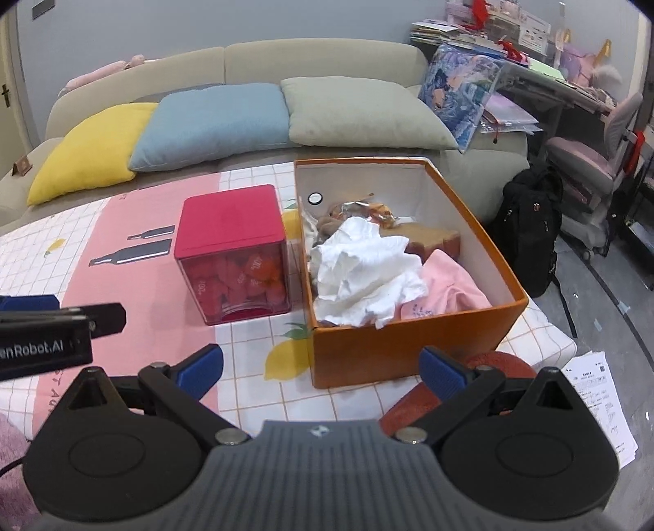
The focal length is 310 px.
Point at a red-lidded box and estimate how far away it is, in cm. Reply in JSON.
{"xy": [230, 246], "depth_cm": 29.1}
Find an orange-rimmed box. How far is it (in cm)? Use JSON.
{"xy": [346, 354], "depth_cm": 25.9}
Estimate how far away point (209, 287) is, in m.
0.325
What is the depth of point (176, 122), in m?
0.647
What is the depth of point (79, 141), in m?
0.619
